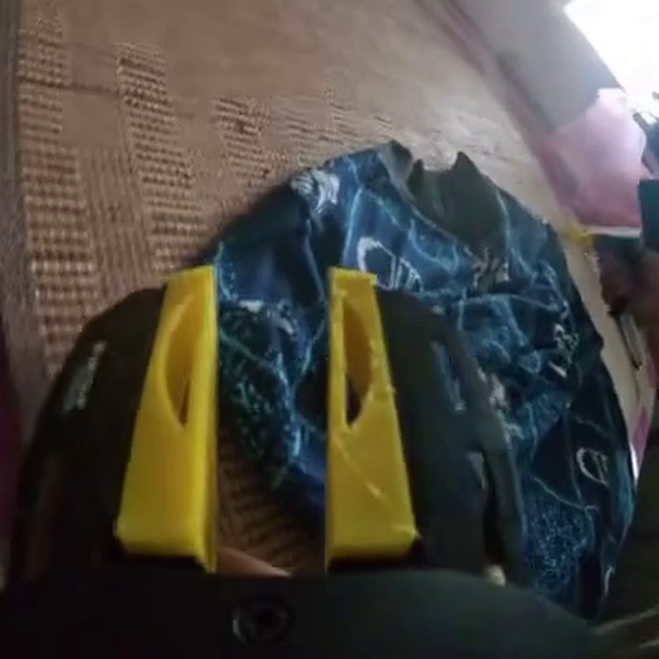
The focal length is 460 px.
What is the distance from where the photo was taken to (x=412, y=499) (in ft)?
0.238

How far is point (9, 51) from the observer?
0.718 ft

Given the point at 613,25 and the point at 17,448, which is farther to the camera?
the point at 613,25

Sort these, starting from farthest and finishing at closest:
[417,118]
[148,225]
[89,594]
[417,118] > [148,225] > [89,594]

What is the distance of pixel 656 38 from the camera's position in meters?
1.279

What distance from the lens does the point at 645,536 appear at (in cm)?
139.4

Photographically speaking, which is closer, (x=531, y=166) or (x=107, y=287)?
(x=107, y=287)

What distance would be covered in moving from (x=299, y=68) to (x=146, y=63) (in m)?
0.205

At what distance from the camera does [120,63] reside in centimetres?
27.6

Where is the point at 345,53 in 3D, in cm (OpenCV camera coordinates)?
(2.8, -36.8, 55.0)

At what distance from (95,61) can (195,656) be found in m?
0.344

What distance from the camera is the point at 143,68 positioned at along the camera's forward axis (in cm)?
29.0

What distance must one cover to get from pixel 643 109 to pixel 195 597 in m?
1.996

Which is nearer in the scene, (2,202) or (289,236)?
(2,202)

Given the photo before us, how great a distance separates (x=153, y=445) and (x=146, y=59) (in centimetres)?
33.2

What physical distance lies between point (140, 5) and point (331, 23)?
348 millimetres

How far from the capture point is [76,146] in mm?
233

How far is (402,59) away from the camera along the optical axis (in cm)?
70.0

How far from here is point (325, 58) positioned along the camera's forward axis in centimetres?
50.3

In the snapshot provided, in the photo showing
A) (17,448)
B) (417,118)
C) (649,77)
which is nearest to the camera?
(17,448)

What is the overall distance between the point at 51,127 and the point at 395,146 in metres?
0.349

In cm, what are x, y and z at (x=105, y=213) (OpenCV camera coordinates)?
(-12.7, -6.4, 23.7)

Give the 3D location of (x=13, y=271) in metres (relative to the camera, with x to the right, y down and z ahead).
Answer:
(-0.157, -0.025, 0.195)
